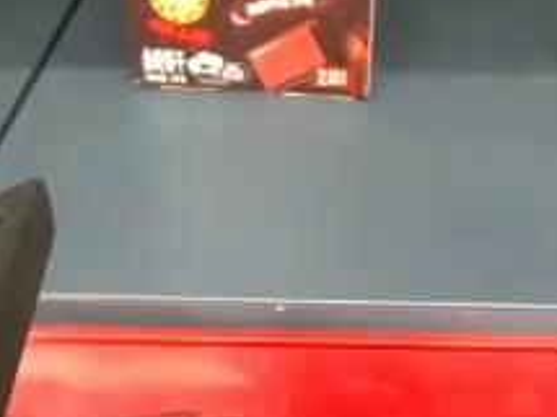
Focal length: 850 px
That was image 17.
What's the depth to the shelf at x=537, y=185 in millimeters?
283
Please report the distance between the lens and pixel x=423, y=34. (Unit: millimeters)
373
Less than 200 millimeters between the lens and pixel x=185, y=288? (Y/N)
N
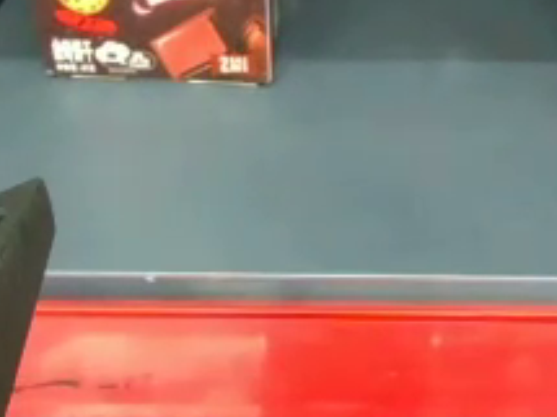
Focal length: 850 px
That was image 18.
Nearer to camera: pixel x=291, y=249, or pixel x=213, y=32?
pixel x=291, y=249
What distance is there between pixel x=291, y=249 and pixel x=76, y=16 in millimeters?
144
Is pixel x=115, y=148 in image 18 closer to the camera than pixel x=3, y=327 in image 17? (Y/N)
N
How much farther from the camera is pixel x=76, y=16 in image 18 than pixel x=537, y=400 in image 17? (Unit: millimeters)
111
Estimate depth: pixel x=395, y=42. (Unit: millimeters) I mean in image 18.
372
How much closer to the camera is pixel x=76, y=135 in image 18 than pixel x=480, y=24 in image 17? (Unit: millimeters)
62
